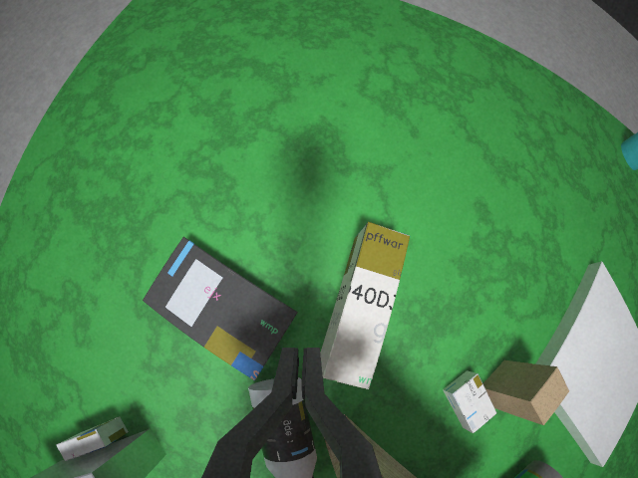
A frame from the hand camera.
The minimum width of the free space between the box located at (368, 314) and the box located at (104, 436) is 19.2 centimeters.
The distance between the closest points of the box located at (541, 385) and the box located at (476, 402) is 0.4 centimeters.
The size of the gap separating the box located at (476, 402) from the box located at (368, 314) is 8.8 centimeters.
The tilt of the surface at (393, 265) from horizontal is 0 deg.
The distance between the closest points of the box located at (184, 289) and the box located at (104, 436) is 11.6 centimeters.
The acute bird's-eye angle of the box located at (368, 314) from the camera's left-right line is 73 deg.
